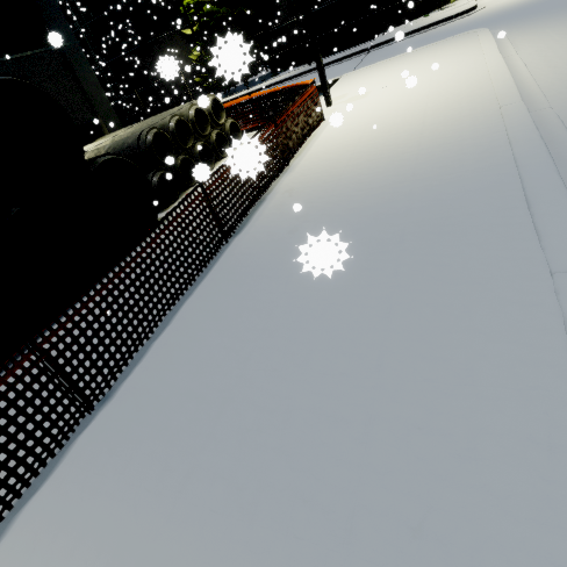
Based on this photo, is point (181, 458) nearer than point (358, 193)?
Yes

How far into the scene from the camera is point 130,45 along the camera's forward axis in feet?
104

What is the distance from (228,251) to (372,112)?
6.42 m

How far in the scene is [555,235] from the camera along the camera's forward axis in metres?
3.74

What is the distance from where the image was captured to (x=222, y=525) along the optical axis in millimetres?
2440

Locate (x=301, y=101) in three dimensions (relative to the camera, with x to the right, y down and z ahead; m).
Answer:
(0.41, -4.58, 9.47)

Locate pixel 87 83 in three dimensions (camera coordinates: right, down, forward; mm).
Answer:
(-7717, -7873, 13985)

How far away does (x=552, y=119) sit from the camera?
640 cm

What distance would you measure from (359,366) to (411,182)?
140 inches

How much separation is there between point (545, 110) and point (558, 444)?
654 cm

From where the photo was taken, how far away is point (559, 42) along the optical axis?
33.5 feet

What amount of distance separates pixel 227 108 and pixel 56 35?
9.45 metres

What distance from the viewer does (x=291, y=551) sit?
86.6 inches

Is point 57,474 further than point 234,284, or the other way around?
point 234,284

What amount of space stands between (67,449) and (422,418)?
319 cm

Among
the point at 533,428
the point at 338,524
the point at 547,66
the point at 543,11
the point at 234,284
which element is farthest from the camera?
the point at 543,11

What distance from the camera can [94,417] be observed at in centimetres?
367

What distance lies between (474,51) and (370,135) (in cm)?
601

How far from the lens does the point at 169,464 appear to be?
9.67 ft

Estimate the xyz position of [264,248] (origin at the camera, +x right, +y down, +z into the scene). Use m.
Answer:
(-0.31, -0.53, 5.54)

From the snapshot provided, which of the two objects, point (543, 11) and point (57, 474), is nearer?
point (57, 474)

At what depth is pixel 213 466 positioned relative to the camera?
9.19ft

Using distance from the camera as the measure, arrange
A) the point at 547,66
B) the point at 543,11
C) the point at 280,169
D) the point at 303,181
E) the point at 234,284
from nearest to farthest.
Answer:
the point at 234,284
the point at 303,181
the point at 280,169
the point at 547,66
the point at 543,11
